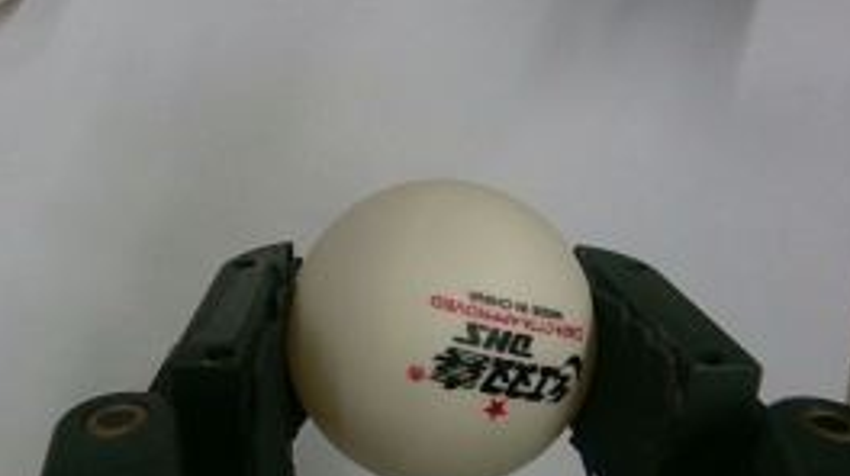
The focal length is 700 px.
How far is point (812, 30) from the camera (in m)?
0.236
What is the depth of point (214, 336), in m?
0.075
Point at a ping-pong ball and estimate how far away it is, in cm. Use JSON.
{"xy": [439, 332], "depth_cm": 6.7}
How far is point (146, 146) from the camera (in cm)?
21.8
